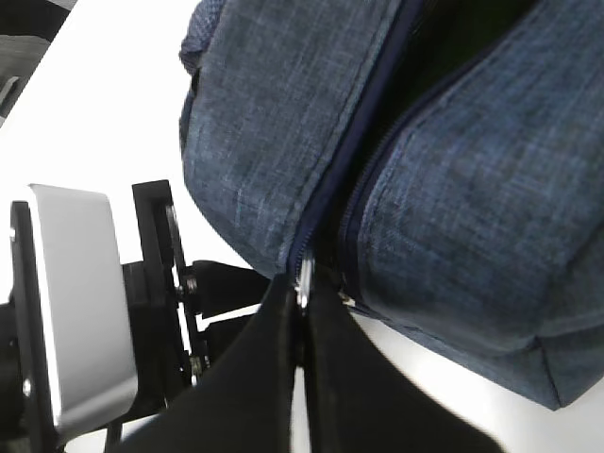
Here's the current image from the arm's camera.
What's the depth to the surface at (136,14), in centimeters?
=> approximately 55 centimeters
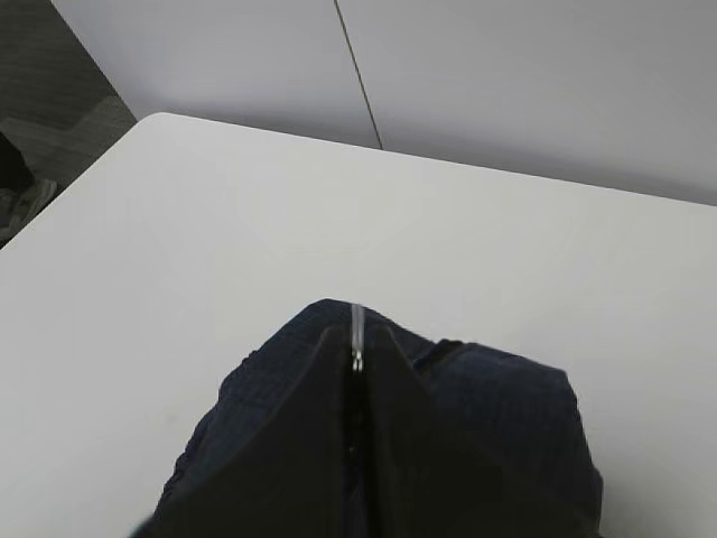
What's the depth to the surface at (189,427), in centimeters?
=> approximately 42 centimeters
